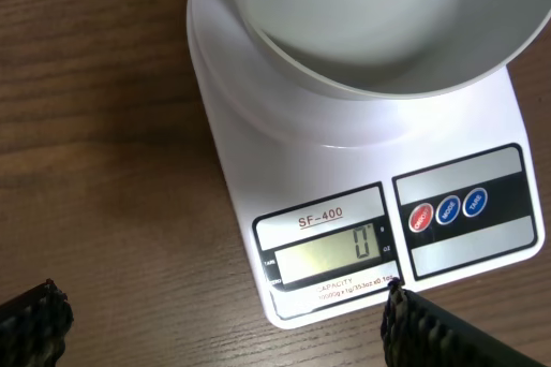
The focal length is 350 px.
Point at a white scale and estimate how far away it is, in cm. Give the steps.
Location: (237, 153)
Opposite edges: (222, 166), (510, 82)
Span in the image = √((510 − 222)² + (166 − 82)²) = 300 px
Real span ≈ 15.1 cm
Depth = focal length × real span / span in the image = 350 × 15.1 / 300 = 17.6 cm
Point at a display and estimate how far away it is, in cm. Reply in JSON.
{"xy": [328, 250], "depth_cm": 17.4}
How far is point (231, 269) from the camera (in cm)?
19.1
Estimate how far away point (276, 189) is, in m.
0.171
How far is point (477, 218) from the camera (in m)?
0.176
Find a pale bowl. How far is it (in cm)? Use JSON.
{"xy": [398, 46], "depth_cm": 15.9}
